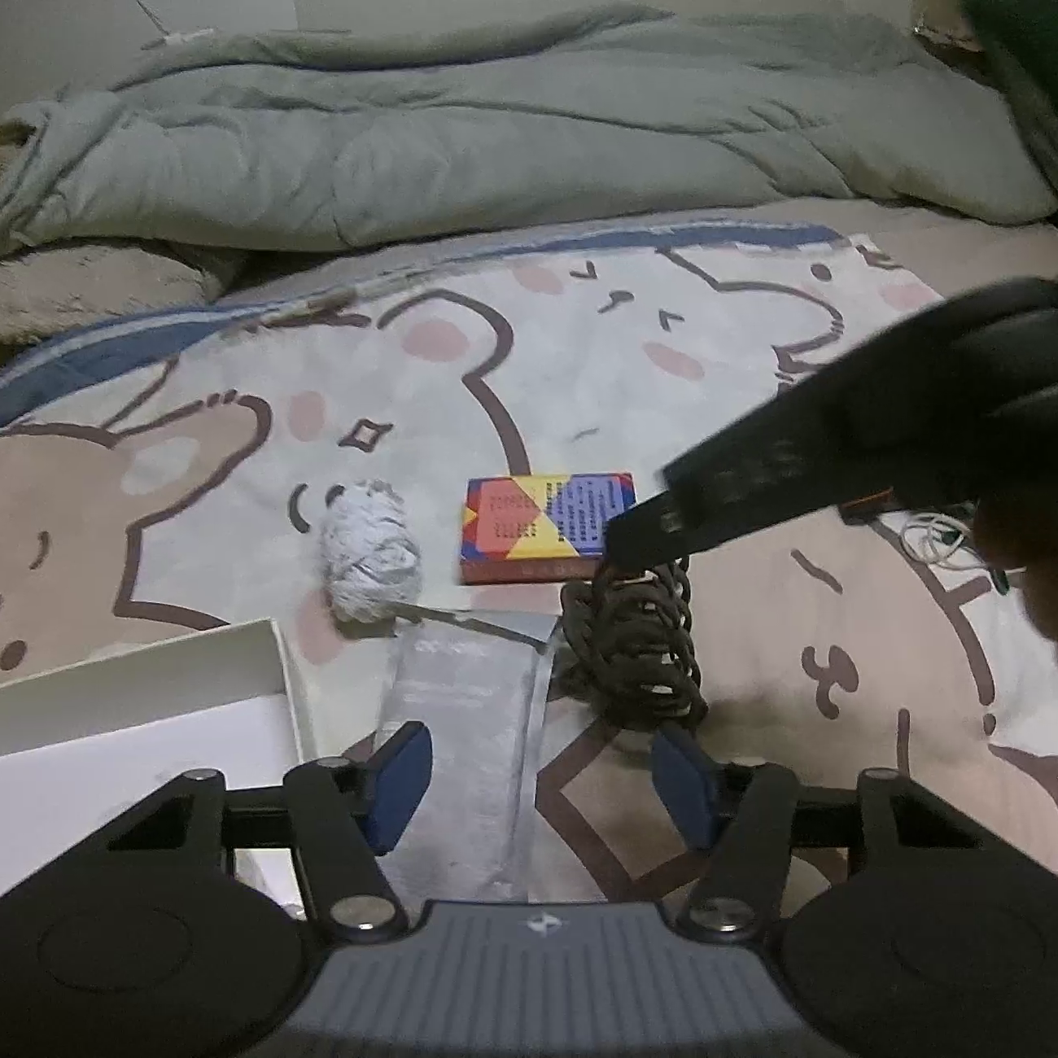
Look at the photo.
Exceeds 30 mm in width: the white yarn ball? yes
Which is nearer to us in this shot, the colourful flat box or the grey duvet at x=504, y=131? In this photo, of the colourful flat box and the grey duvet, the one closer to the camera is the colourful flat box.
